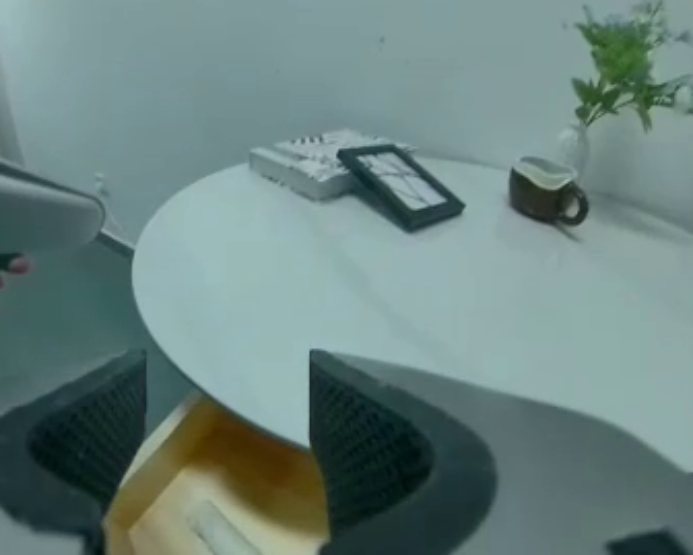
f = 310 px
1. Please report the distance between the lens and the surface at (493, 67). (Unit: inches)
20.1
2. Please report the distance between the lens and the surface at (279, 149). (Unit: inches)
18.8
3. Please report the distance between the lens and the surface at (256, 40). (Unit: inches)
22.8
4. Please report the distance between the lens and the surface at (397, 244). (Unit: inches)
14.3
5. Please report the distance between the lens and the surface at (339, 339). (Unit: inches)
9.7
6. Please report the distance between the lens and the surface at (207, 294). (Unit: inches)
10.1
